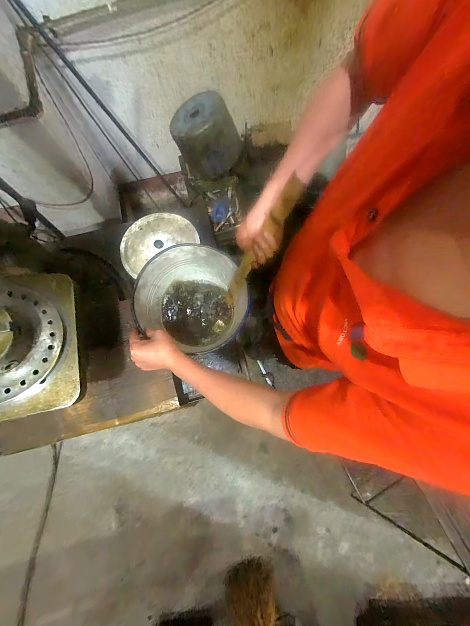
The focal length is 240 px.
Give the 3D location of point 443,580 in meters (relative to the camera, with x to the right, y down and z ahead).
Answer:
(0.970, 1.244, 1.112)

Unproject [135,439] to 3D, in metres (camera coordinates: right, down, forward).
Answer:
(-0.540, 0.688, 1.296)

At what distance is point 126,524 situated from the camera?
120.9cm

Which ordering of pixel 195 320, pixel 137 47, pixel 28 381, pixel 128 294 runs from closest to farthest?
pixel 28 381 → pixel 195 320 → pixel 128 294 → pixel 137 47

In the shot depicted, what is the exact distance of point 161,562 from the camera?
1.172 meters

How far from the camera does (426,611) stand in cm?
114.2

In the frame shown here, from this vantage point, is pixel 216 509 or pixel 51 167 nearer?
pixel 51 167

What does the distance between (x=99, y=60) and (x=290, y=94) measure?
849 millimetres

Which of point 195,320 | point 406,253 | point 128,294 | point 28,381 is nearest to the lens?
point 406,253

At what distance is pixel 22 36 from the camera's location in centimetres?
71.7

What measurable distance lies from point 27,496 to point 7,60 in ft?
5.841

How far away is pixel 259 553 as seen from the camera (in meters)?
1.234

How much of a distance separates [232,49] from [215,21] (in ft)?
0.403

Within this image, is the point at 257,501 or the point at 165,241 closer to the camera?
the point at 165,241

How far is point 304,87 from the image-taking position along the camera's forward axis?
1169 millimetres

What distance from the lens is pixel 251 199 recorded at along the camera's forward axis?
3.488ft

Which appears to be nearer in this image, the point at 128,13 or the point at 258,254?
the point at 258,254

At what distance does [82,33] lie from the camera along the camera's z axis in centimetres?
76.0

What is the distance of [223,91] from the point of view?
1.094 meters

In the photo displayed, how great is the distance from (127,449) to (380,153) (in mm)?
1548

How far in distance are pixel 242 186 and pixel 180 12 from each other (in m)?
0.553

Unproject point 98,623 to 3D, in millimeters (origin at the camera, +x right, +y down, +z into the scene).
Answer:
(-645, 1467, 1130)

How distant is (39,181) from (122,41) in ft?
1.889
